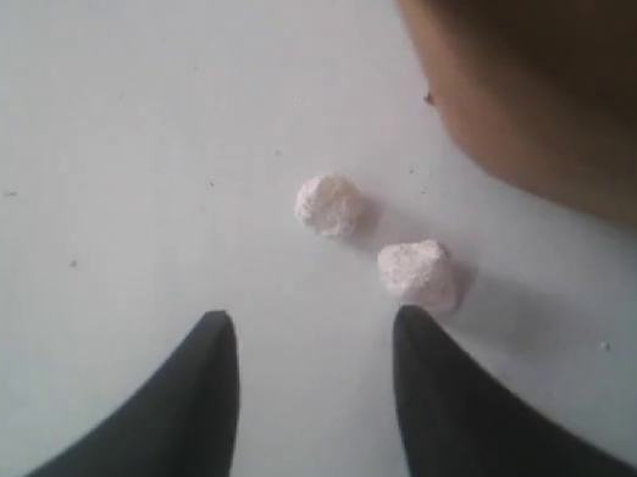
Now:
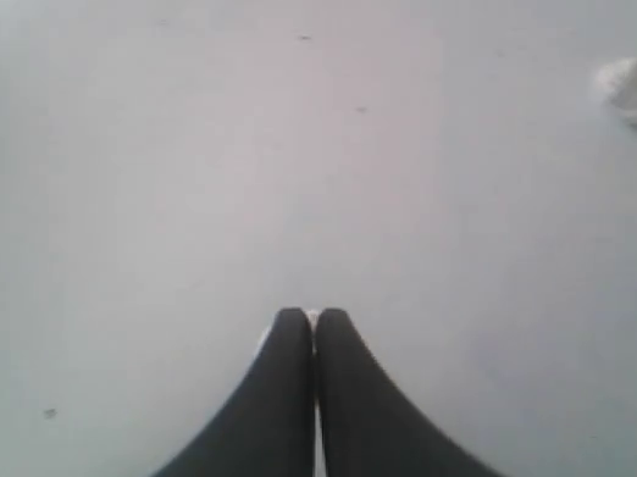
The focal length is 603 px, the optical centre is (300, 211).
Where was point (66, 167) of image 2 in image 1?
out of view
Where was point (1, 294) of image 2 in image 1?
out of view
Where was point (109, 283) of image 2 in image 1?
out of view
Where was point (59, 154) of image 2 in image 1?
out of view
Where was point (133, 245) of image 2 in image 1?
out of view
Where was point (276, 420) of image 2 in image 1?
on the gripper
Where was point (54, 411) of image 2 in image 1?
out of view
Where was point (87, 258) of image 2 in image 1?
out of view
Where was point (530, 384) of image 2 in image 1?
out of view
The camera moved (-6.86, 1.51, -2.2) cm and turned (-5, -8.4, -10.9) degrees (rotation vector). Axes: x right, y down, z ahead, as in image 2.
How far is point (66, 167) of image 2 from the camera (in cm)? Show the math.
Match in image 1: out of view, so can't triangulate
Depth ≈ 24.2 cm
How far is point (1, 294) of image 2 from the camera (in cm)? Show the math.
Match in image 1: out of view, so can't triangulate
Depth ≈ 23.4 cm
